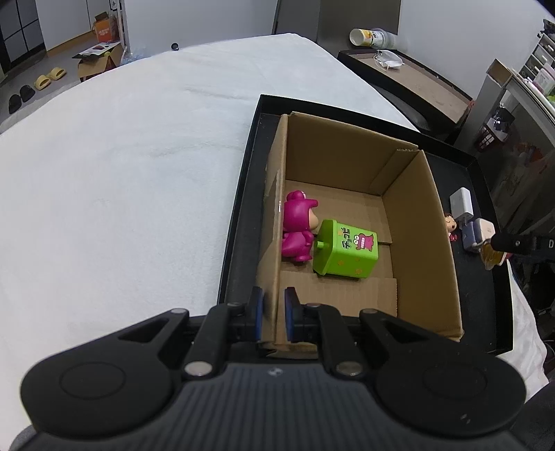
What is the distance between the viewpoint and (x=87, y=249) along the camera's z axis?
0.23 m

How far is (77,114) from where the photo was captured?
321mm

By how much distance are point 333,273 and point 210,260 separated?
118 millimetres

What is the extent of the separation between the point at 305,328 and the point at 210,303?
0.15m

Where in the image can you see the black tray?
(242,194)

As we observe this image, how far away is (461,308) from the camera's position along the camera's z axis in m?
0.26

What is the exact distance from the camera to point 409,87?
54.7 centimetres

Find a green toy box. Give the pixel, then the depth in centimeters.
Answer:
(347, 250), 21.1 centimeters

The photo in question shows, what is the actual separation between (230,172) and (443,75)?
0.87 metres

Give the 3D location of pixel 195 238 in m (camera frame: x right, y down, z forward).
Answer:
(-0.080, 0.007, 0.254)

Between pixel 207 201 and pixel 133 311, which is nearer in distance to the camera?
pixel 133 311

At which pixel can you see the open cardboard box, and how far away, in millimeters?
(416, 221), 228 millimeters

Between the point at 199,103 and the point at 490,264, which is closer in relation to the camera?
the point at 490,264

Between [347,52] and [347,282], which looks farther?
[347,52]

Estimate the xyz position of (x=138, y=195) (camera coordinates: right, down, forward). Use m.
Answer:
(-0.156, -0.042, 0.268)

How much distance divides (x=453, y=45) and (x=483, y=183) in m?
0.62

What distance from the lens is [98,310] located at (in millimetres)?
203

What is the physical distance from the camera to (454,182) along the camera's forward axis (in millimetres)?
352

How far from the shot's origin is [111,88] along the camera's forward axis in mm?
359

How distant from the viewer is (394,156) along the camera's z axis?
9.41 inches
